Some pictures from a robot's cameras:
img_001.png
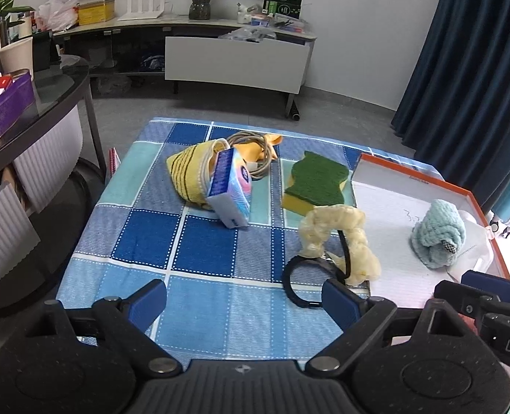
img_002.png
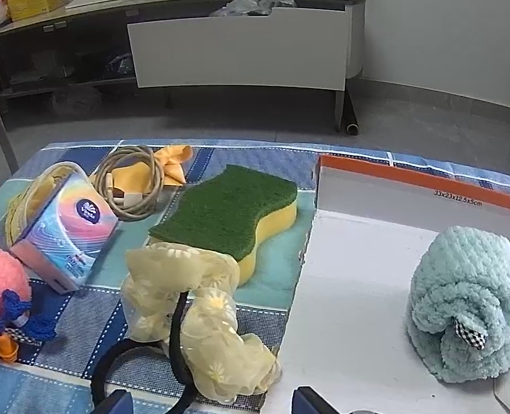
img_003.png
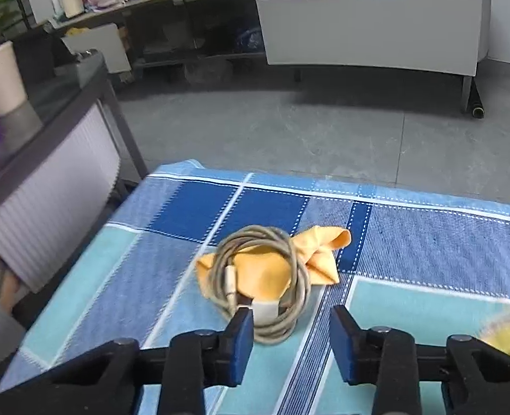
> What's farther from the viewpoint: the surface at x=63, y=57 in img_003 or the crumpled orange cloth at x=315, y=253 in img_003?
surface at x=63, y=57 in img_003
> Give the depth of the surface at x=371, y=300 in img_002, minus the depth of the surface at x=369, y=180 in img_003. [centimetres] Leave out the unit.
-61.9
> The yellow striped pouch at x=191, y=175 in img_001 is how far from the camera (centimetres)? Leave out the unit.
28.6
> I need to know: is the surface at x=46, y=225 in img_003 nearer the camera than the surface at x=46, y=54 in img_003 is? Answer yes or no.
yes
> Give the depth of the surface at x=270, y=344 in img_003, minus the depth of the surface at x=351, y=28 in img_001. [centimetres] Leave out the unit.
-107.4
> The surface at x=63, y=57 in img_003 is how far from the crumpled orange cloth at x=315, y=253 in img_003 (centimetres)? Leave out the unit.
63.4
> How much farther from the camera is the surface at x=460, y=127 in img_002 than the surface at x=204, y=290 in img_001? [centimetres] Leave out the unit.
120.7
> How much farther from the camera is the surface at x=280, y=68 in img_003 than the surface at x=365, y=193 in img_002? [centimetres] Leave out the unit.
112.4
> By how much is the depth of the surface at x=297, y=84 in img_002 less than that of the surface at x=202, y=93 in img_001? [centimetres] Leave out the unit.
26.0
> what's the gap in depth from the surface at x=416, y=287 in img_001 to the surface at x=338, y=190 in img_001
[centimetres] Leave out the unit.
5.6
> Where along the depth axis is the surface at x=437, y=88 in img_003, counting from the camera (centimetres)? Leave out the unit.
114.6
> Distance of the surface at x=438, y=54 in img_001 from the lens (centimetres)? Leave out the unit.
109.9
